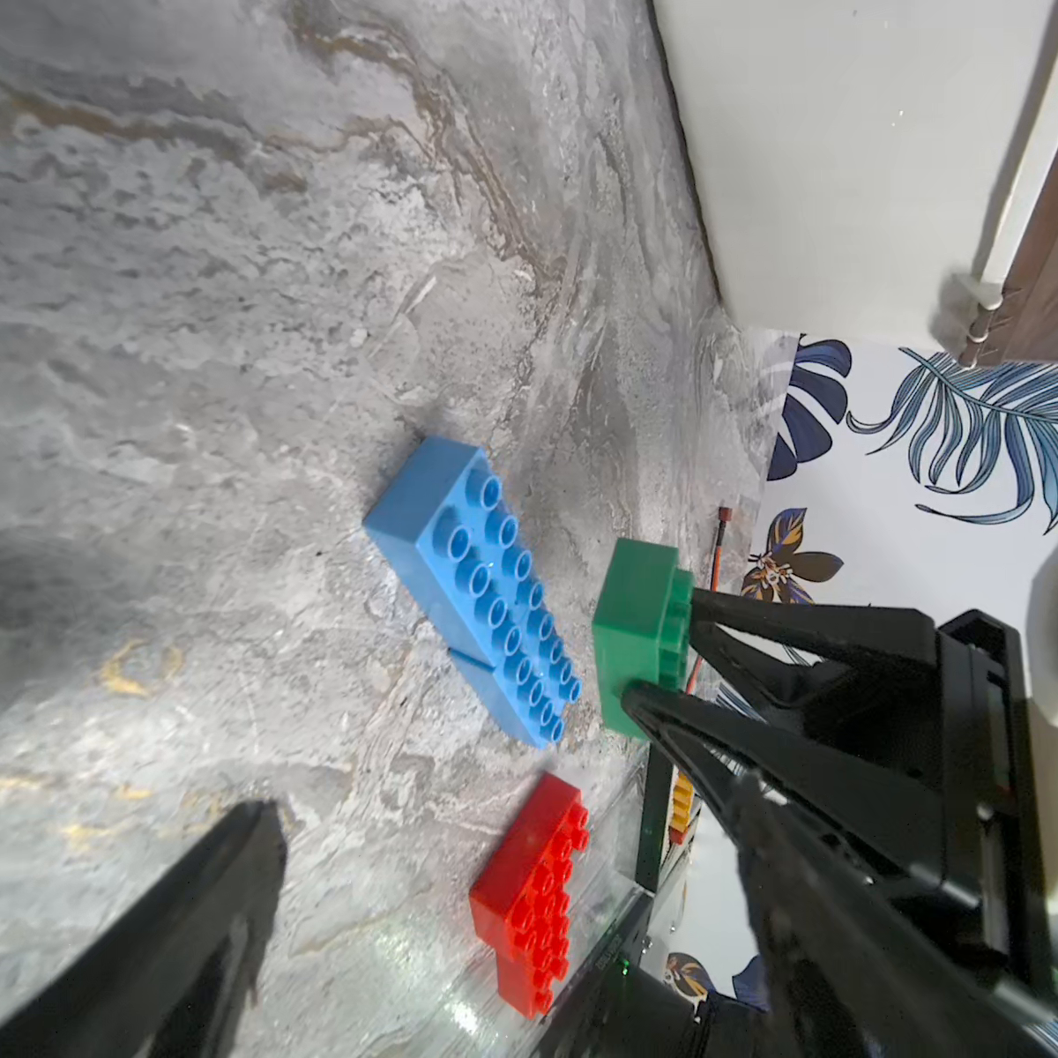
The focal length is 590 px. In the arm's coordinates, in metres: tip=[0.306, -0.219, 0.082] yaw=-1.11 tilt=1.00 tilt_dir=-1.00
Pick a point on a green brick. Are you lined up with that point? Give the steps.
Green brick: pixel (639, 631)
Going straight down, the gripper lands at: (239, 678)
Error right in the picture ~ 0.099 m
Error up in the picture ~ -0.025 m, after correcting for the viewing angle (in raw pixels, the point is above the landing spot)
Picture right, in the arm's axes = (cos(yaw), sin(yaw)) = (cos(-1.11), sin(-1.11)) = (0.445, -0.896)
Picture up, in the arm's axes = (-sin(yaw), cos(yaw)) = (0.896, 0.445)
Move = error right * picture right + error up * picture up = 0.099 * (0.445, -0.896) + (-0.025) * (0.896, 0.445) = (0.022, -0.100) m
Target = tip + move = (0.306, -0.219) + (0.022, -0.100) = (0.328, -0.319) m
Distance to move = sqrt(0.022**2 + (-0.100)**2) = 0.102 m
Lined up (within 0.02 m)? 0.102 >= 0.02, so no
